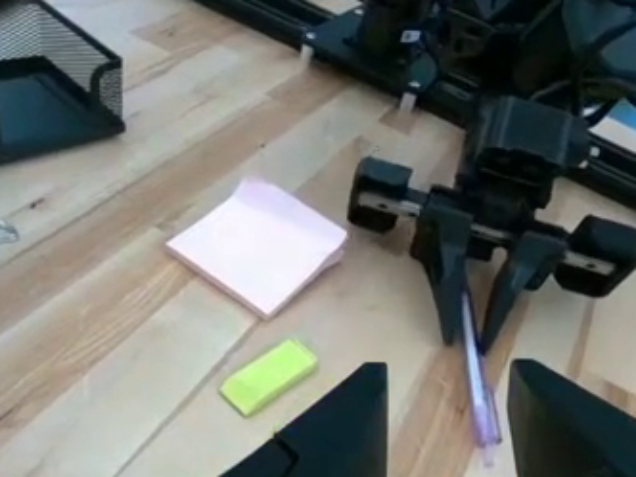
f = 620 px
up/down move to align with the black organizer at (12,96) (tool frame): up: 0.032 meters
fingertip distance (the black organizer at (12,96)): 0.427 meters
